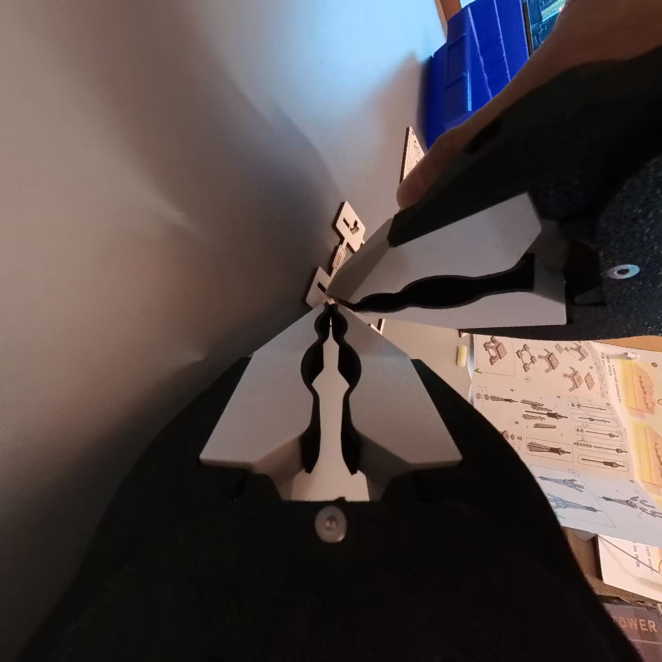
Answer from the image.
The estimated depth of the point at (x=440, y=91) from the camera is 33.5 cm.
The distance between the lens and the point at (x=496, y=214) is 7.4 cm.
In terms of distance to the camera, between the point at (x=48, y=426) and the point at (x=202, y=59) the larger belongs to the point at (x=202, y=59).
The estimated depth of the point at (x=16, y=27) from the camera is 7.5 cm.
